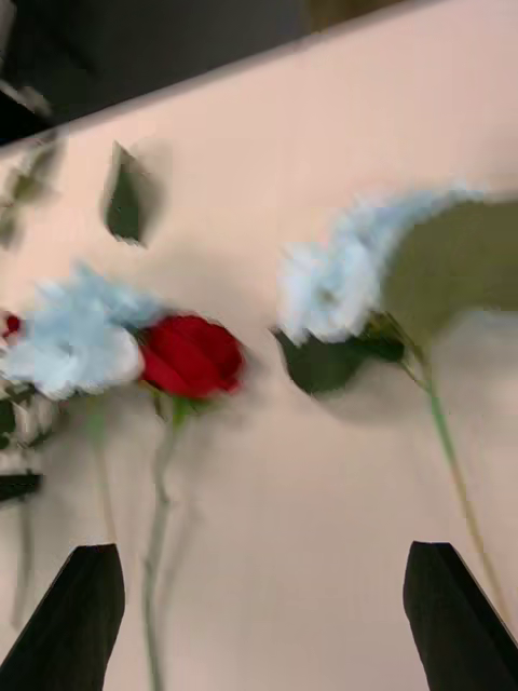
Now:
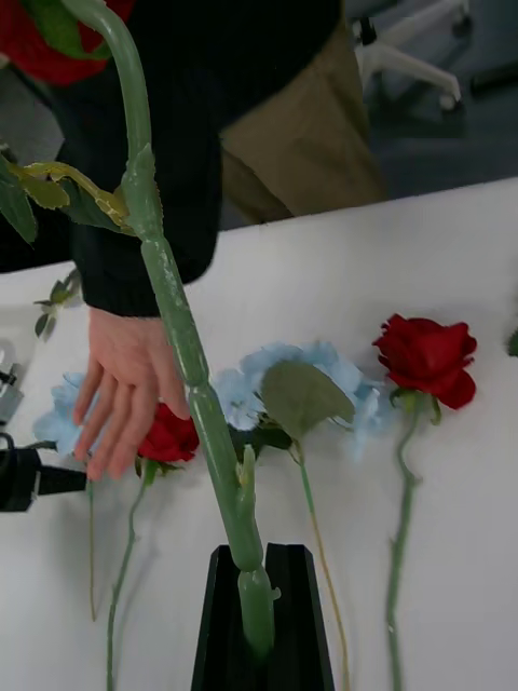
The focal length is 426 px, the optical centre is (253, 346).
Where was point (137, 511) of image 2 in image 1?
[164, 463]
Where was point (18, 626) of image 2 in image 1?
[30, 606]
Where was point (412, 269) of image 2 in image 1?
out of view
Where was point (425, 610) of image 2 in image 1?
out of view
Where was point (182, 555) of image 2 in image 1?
[236, 519]
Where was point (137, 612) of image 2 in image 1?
[181, 593]
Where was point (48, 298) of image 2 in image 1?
[7, 197]
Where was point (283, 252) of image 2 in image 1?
[340, 79]
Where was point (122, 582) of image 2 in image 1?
[155, 555]
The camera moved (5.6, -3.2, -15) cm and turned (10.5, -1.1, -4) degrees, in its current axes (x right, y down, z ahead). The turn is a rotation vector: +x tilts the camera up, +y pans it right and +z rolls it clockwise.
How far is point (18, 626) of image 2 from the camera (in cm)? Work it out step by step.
Same point in image 1: (30, 606)
Lens distortion: small
Without the rotation = (30, 606) rotated by (-10.5, 1.1, 4) degrees = (-13, 705)
Parallax in y = 705 - 626 = 79 px
Pixels from centre = 705 - 346 = 359 px
Depth = (focal length * move down - pixels from centre * move ahead) / parallax = (426 * (-3.2) - 359 * (-15)) / 79 = (-1363.2 - (-5385)) / 79 = 4021.8 / 79 = 50.9 cm
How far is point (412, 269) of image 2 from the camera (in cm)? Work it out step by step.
Same point in image 1: out of view, so can't triangulate
Depth ≈ 44.2 cm
